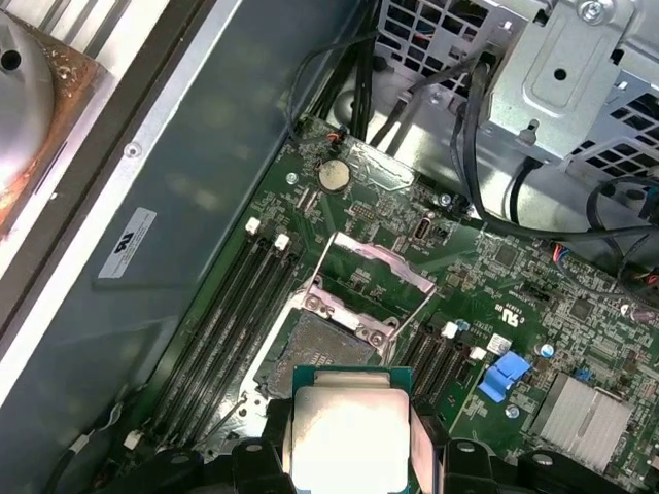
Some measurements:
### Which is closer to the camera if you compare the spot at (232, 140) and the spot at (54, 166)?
The spot at (232, 140).

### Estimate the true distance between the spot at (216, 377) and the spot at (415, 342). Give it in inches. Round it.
5 inches.

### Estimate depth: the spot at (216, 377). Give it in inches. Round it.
10 inches.

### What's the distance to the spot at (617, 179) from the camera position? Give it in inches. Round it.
10 inches.

